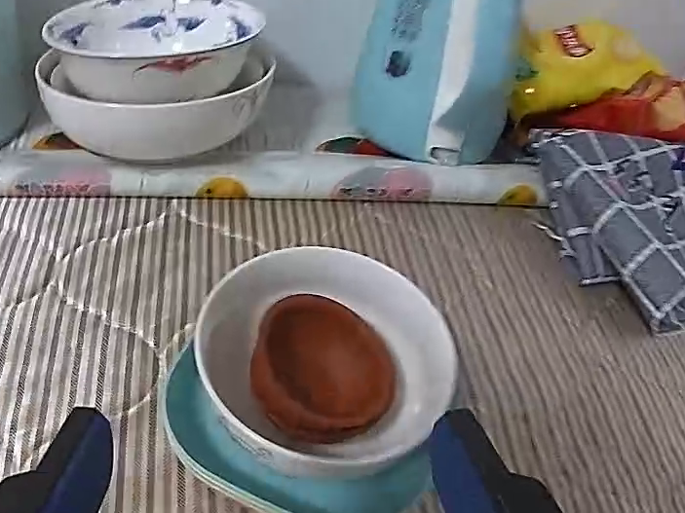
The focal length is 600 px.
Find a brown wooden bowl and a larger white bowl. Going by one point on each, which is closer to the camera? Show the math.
Brown wooden bowl: at (322, 372), depth ≈ 28.5 cm
Larger white bowl: at (122, 130), depth ≈ 40.8 cm
Compare the depths: 28.5 < 40.8
Closer: brown wooden bowl
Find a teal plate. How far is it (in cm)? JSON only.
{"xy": [327, 508], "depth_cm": 25.8}
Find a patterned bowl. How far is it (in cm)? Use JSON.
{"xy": [143, 38], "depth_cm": 52.1}
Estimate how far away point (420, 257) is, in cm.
43.5
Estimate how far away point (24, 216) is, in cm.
42.5
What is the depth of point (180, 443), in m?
0.27
